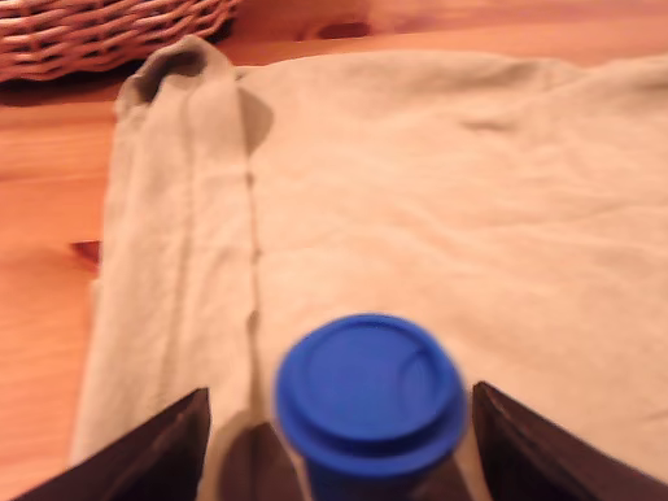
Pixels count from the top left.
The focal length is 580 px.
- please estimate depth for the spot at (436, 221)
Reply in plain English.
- The range from the camera to the spot at (436, 221) is 0.211 m.
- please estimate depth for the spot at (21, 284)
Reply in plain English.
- The range from the camera to the spot at (21, 284) is 0.186 m.
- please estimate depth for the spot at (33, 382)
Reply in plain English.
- The range from the camera to the spot at (33, 382) is 0.156 m.
